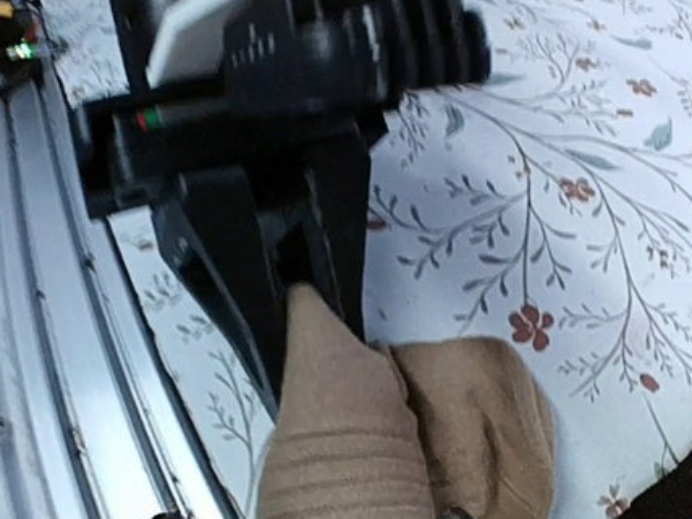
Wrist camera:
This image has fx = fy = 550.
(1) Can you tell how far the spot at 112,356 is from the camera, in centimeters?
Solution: 20.7 cm from the camera.
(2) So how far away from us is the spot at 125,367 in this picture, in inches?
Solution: It's about 8.0 in away.
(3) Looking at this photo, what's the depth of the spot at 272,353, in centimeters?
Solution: Around 14.9 cm.
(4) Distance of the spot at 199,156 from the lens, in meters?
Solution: Somewhere near 0.135 m.
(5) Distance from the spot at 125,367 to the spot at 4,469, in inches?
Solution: Roughly 2.6 in.
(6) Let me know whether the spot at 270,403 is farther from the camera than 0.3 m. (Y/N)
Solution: N.
